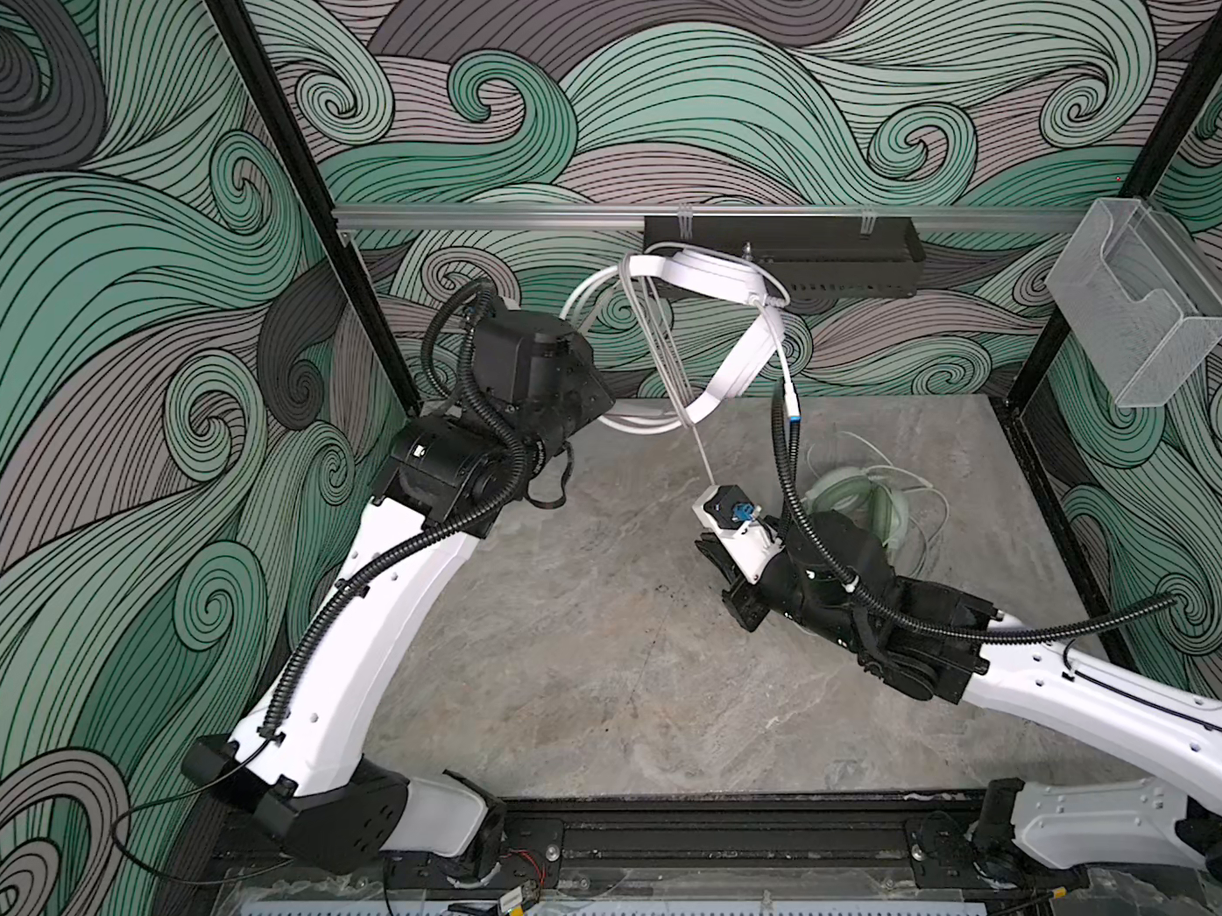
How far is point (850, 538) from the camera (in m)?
0.49
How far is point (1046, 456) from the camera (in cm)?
121.5
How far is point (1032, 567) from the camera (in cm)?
101.6
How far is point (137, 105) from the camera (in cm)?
65.9
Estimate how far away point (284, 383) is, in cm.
89.5
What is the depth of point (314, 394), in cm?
97.6
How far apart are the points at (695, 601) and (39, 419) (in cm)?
75.5
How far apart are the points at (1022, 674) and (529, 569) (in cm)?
73.7
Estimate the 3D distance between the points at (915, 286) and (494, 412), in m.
0.71
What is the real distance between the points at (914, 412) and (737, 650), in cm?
61.9
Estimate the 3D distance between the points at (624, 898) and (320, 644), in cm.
52.9
